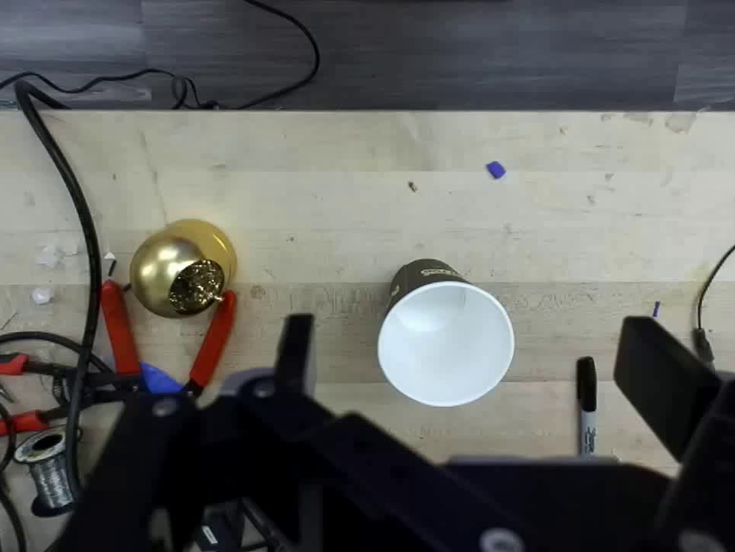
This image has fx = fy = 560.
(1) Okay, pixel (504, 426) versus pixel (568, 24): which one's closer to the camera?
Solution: pixel (504, 426)
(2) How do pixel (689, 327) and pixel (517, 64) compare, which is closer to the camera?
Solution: pixel (689, 327)
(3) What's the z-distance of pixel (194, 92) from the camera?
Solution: 1.23m
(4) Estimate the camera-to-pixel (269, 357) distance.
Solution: 0.48m
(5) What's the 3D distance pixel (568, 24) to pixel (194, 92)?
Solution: 0.84m
